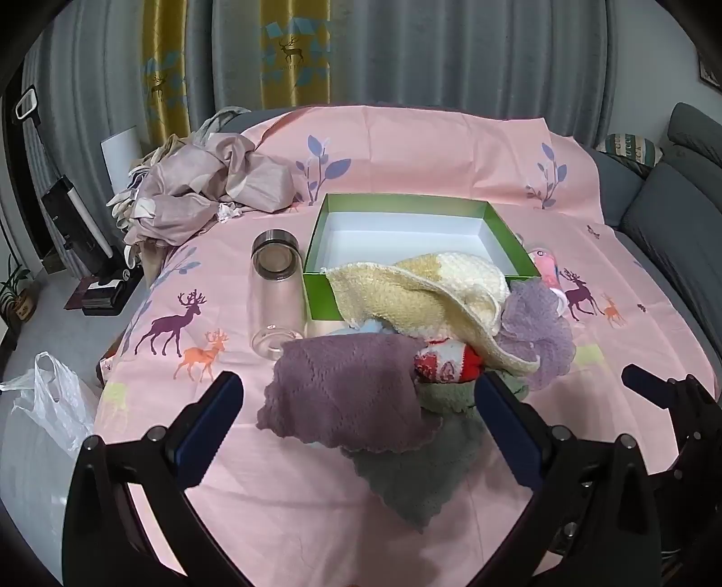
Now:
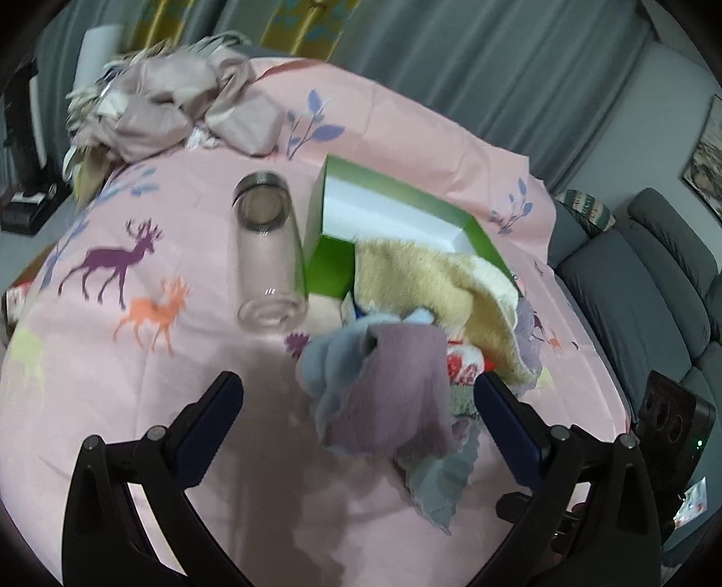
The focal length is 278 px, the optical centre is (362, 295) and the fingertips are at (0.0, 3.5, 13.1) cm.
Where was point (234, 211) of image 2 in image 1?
[255, 268]
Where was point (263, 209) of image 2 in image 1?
[278, 260]
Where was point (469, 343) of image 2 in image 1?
[455, 339]
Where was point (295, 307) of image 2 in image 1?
[294, 333]
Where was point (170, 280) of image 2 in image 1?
[212, 332]
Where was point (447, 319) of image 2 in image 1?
[406, 322]
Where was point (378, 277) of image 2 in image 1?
[349, 298]
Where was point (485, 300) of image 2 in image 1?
[447, 296]
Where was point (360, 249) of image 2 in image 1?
[329, 278]
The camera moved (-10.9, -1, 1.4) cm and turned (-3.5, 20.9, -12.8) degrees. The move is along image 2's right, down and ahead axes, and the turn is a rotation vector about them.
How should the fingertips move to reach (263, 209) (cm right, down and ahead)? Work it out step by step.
Match in image 1: (278, 260)
Lens distortion: small
With the camera's turn undone = (278, 260) rotated by (3.5, -20.9, 12.8) degrees = (161, 199)
Disparity in x = 161 - 263 = -102 px
Pixels from centre = 161 - 362 = -201 px
Depth = (focal length · move right - pixels from centre · move ahead) / disparity = (278 · (-10.9) - (-201) · 1.4) / (-102) = (-3030.2 - (-281.4)) / (-102) = -2748.8 / (-102) = 26.9 cm
Right of the camera ≈ -10.4 cm
Down from the camera ≈ -9.1 cm
Offset = (right, down, depth) - fingertips = (-10.4, -9.1, 26.9) - (0.0, 3.5, 13.1) = (-10.4, -12.6, 13.8) cm
Between the fingers? no
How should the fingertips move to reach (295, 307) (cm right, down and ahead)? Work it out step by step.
Match in image 1: (294, 333)
Lens distortion: small
With the camera's turn undone = (294, 333) rotated by (3.5, -20.9, 12.8) degrees = (165, 290)
Disparity in x = 165 - 295 = -130 px
Pixels from centre = 165 - 362 = -197 px
Depth = (focal length · move right - pixels from centre · move ahead) / disparity = (278 · (-10.9) - (-197) · 1.4) / (-130) = (-3030.2 - (-275.8)) / (-130) = -2754.4 / (-130) = 21.2 cm
Right of the camera = (x - centre x) · depth / focal length = (295 - 362) · 21.2 / 278 = -5.1 cm
Down from the camera = (y - centre y) · depth / focal length = (307 - 295) · 21.2 / 278 = 0.9 cm
Offset = (right, down, depth) - fingertips = (-5.1, 0.9, 21.2) - (0.0, 3.5, 13.1) = (-5.1, -2.6, 8.1) cm
Between the fingers? no
